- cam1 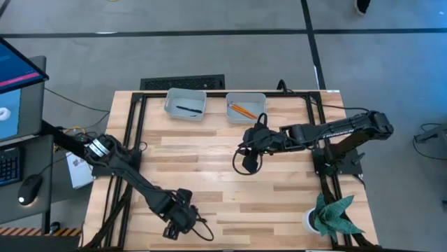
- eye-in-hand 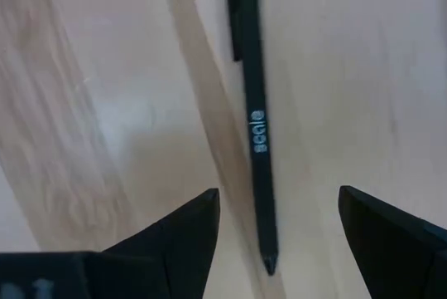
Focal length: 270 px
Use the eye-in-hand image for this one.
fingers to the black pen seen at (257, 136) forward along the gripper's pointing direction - 1.9 cm
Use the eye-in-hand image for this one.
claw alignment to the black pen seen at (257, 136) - left 0.8 cm / up 2.1 cm
